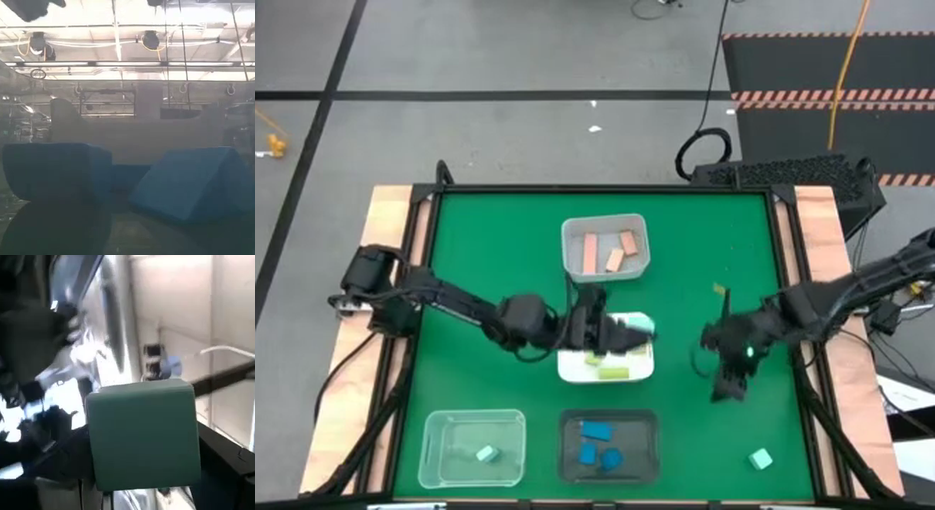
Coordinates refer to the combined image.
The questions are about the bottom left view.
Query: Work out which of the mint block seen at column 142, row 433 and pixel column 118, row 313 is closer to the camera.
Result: The mint block seen at column 142, row 433
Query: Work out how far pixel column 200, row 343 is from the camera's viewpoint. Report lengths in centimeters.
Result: 266.8 cm
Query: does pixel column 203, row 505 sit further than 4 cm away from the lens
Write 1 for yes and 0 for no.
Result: 1
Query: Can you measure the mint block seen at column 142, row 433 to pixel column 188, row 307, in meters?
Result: 2.834 m
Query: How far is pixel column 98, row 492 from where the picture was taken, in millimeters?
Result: 84 mm
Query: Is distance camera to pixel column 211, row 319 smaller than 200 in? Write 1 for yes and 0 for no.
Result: 1
